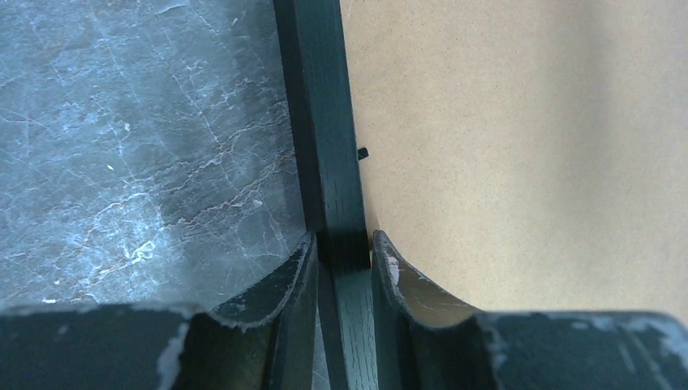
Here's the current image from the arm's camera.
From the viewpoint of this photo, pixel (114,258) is 0.13 m away.
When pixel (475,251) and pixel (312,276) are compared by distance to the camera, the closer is pixel (312,276).
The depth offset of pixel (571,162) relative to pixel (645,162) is -0.03 m.
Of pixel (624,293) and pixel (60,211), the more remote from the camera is pixel (624,293).
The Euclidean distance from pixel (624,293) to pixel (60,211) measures 0.32 m.
